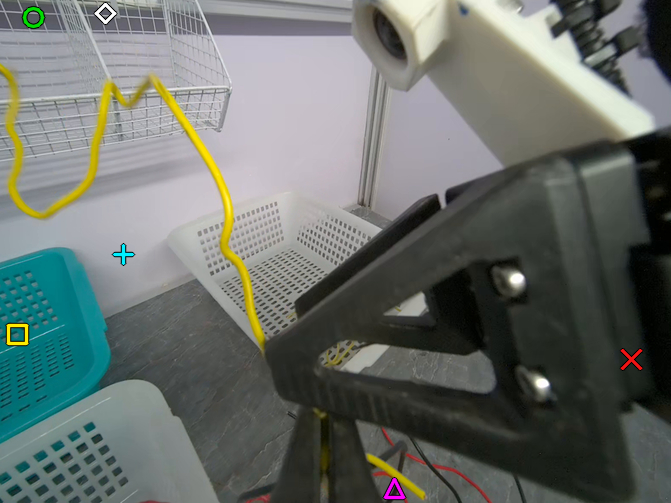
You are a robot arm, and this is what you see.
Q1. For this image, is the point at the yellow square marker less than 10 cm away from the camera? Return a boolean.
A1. False

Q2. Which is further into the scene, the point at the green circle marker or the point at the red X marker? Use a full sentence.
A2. The point at the green circle marker is further away.

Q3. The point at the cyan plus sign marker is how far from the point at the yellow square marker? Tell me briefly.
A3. Approximately 15.7 cm.

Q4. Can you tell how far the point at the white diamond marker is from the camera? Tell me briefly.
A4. Somewhere near 30.6 cm.

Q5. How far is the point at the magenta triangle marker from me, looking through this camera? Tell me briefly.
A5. Roughly 29.1 cm.

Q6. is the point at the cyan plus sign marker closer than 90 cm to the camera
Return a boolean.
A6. True

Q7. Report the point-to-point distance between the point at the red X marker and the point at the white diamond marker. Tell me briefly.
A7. 48.6 cm or so.

